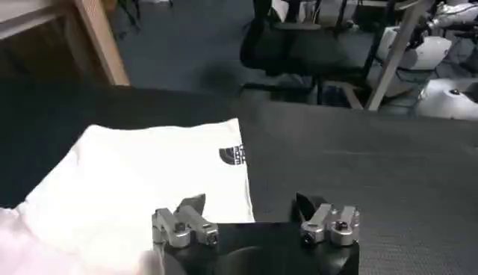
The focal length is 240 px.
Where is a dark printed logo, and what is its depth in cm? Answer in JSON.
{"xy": [233, 154], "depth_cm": 26.9}
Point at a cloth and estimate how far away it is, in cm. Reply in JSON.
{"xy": [150, 172], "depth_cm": 24.6}
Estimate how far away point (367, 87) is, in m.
2.040
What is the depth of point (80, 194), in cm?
22.4
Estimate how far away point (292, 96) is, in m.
1.903
